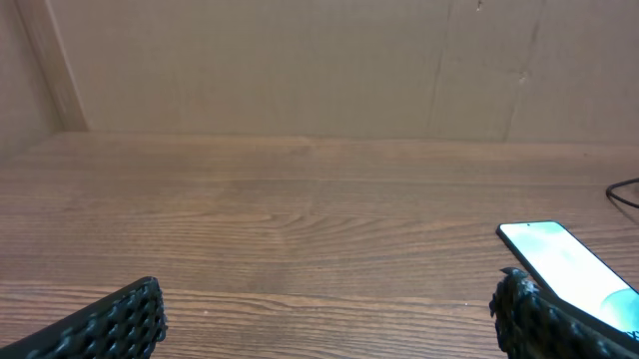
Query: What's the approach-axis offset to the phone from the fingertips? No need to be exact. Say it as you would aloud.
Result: eighteen centimetres
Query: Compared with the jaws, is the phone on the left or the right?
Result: right
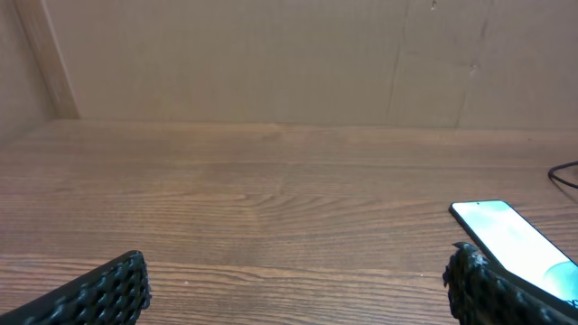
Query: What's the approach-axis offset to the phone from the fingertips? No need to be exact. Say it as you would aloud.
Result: eighteen centimetres
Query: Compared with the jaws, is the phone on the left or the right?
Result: right
